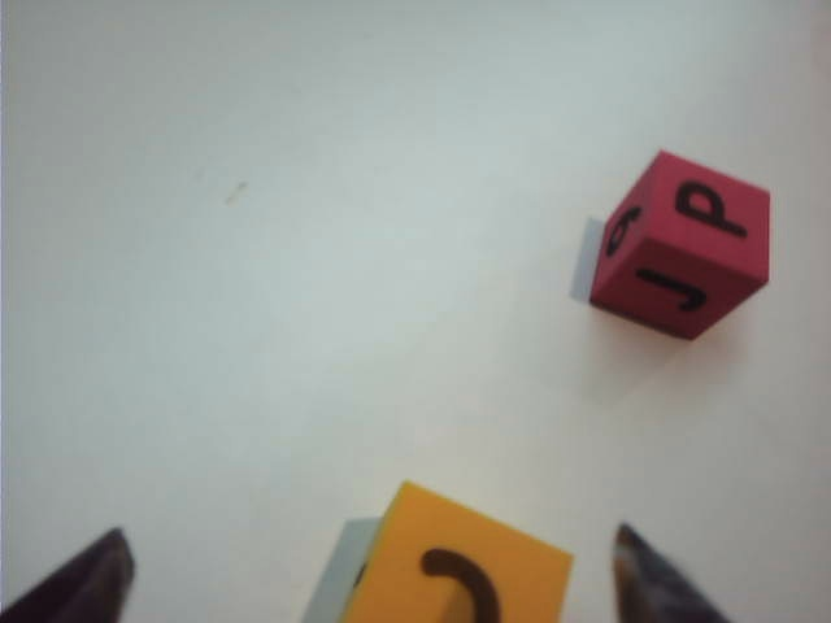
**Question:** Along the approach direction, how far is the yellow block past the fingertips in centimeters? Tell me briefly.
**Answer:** Approximately 3.6 cm.

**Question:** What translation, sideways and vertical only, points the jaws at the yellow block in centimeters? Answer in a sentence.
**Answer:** 1.4 cm right and 4.9 cm down should do it.

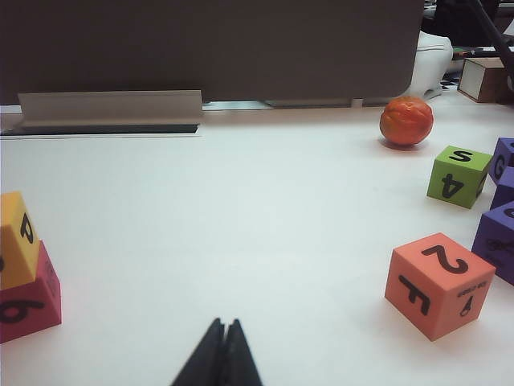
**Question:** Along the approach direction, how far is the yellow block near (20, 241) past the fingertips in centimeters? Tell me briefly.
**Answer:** Approximately 13.1 cm.

